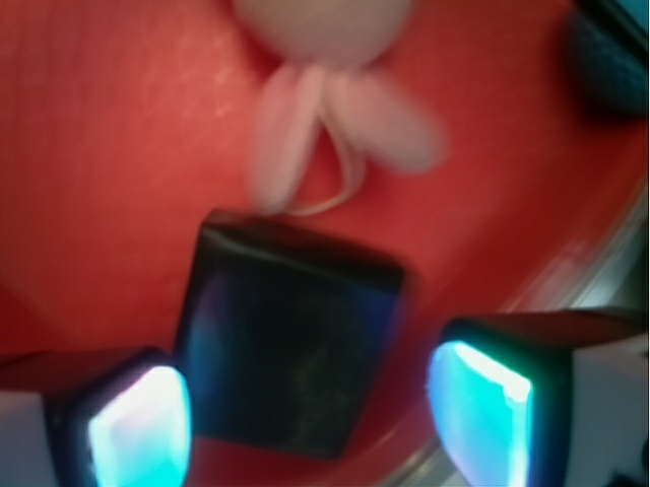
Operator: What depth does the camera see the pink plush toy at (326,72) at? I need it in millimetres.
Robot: 66 millimeters
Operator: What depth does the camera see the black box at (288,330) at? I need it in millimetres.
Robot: 67 millimeters
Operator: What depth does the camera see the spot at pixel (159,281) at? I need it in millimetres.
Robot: 85 millimeters
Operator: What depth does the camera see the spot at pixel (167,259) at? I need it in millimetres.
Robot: 84 millimeters
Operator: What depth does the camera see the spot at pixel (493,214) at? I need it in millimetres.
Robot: 95 millimeters
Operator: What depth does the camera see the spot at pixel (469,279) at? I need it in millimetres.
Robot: 91 millimeters
